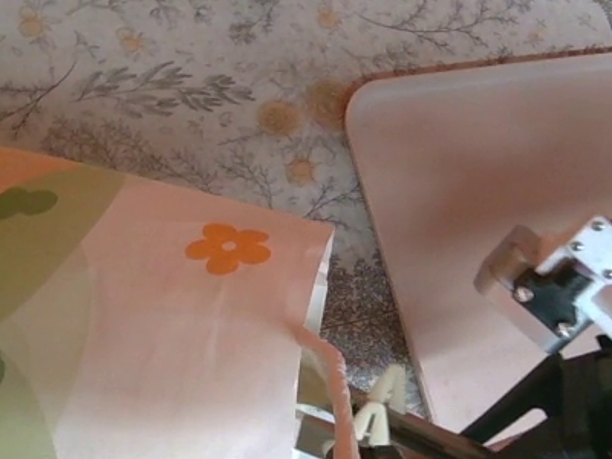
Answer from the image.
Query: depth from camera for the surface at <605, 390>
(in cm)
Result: 21.0 cm.
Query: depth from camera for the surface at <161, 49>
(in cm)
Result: 40.1 cm.
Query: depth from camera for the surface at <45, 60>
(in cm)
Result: 38.1 cm.
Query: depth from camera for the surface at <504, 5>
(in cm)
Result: 48.2 cm.
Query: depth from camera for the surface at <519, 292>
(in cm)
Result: 20.0 cm.
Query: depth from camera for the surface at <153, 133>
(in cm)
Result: 38.5 cm.
